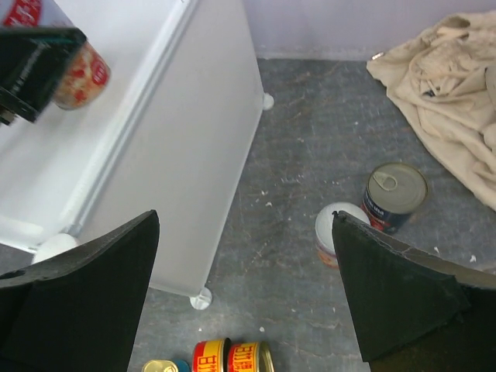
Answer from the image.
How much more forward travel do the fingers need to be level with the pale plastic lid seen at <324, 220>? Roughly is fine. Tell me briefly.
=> Approximately 5 inches.
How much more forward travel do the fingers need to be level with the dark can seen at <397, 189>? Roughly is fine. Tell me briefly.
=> Approximately 7 inches.
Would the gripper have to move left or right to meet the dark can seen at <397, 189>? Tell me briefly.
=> The dark can seen at <397, 189>? right.
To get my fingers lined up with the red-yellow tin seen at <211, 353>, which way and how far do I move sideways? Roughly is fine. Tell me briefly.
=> 2 inches left, more or less.
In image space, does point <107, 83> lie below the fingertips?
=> No.
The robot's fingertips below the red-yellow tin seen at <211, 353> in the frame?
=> No.
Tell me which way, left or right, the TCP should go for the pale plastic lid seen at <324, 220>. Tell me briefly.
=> That's right.
